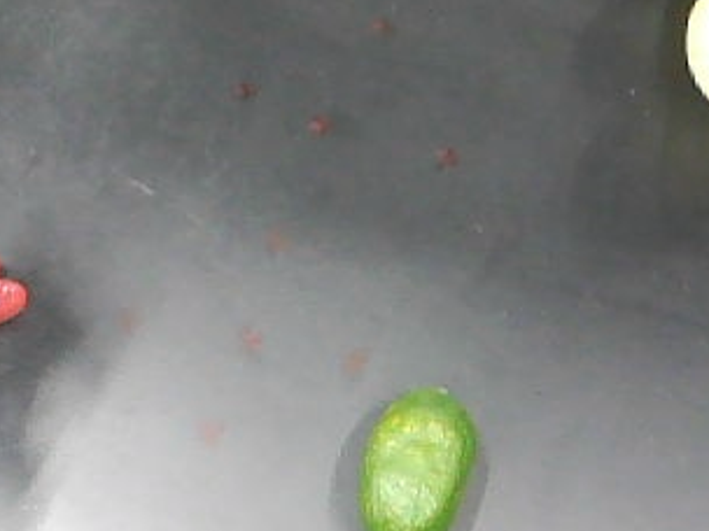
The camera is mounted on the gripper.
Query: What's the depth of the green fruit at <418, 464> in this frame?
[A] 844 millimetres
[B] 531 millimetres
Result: B
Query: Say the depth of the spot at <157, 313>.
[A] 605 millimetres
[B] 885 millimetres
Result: A
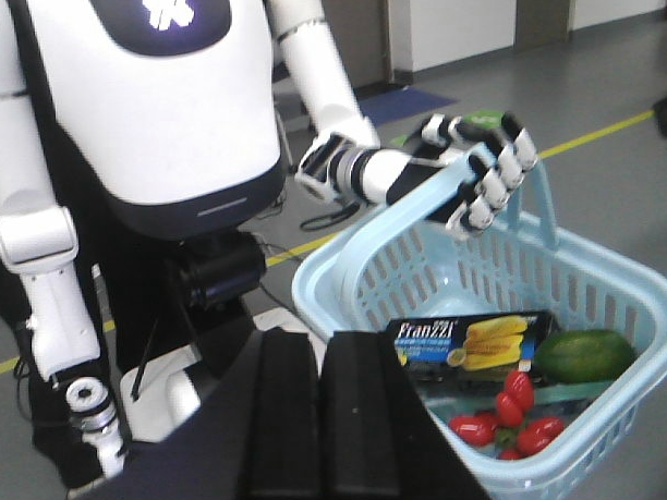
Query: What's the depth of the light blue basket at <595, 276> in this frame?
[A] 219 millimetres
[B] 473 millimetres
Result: B
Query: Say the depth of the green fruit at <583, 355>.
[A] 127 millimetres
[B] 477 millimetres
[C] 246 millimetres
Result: B
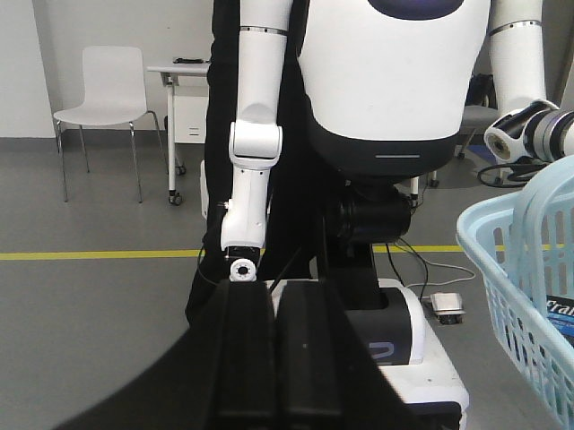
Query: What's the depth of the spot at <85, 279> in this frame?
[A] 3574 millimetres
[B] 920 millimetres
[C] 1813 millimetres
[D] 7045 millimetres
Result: C
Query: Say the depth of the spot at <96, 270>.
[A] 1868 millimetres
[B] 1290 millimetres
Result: A
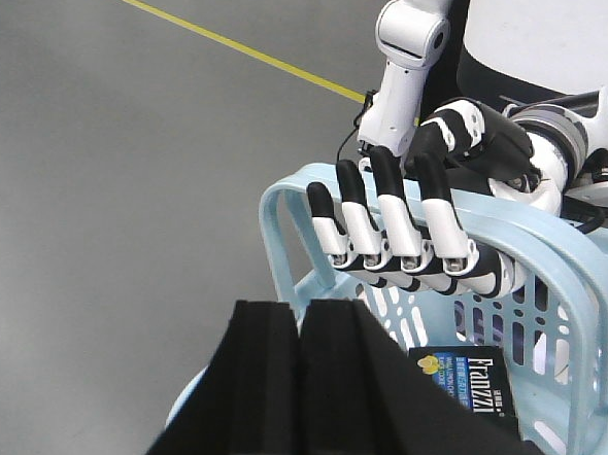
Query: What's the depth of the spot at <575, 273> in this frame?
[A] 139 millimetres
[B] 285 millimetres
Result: B
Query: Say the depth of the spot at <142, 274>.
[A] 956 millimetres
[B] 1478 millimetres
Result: B
